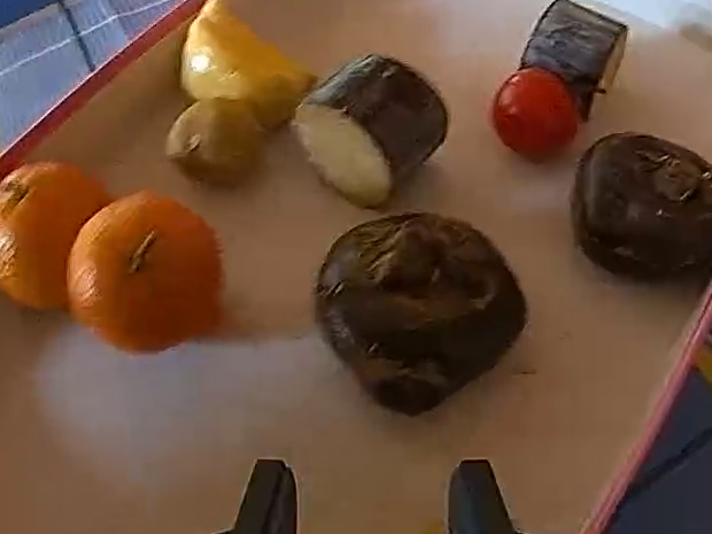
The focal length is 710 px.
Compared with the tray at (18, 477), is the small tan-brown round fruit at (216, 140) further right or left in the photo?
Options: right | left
right
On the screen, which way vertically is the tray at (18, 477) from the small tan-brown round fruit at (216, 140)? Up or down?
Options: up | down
down
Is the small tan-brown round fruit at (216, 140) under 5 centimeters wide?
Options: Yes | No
Yes
